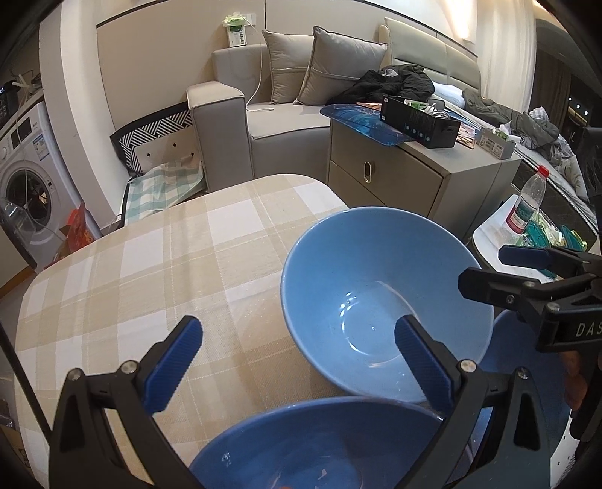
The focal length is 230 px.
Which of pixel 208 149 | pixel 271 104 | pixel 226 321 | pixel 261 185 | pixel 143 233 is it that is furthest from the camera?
pixel 271 104

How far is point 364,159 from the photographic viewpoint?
0.581m

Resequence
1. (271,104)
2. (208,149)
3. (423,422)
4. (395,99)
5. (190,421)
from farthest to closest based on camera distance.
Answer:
(271,104), (208,149), (395,99), (190,421), (423,422)

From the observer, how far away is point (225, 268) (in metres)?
0.270

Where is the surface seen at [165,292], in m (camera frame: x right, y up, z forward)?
(-0.163, -0.053, 0.244)

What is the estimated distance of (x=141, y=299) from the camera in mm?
236

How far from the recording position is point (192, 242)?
29.9 centimetres

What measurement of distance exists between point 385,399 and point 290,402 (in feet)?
0.360

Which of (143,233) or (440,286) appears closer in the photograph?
(440,286)

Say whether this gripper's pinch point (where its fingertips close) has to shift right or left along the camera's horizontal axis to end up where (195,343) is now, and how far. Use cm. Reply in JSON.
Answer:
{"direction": "left", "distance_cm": 5.0}

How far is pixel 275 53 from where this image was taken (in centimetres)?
89.5

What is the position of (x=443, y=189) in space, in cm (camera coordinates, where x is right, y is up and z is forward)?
(29.0, 12.2, 38.6)

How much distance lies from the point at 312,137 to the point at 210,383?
898 millimetres

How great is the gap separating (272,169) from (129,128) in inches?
40.74

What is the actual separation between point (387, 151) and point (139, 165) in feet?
4.939

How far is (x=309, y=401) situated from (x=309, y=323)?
77 mm

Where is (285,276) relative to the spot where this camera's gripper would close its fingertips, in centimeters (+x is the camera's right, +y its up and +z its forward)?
(-0.9, 1.6, 2.6)

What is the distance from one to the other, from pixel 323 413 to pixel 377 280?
0.530 feet

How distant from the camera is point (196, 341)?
3.92 inches

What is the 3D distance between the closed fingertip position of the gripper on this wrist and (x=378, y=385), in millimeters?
95

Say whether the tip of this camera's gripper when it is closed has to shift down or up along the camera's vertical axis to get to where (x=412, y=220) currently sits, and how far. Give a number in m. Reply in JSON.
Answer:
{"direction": "up", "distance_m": 0.063}

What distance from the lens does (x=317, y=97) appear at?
1016 mm

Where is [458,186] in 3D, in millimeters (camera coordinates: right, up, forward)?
(347, 138, 399)

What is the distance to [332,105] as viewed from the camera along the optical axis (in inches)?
23.84

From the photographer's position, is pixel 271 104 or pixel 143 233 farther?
pixel 271 104

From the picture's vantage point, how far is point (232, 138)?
72.4 cm

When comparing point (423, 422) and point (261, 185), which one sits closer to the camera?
point (423, 422)
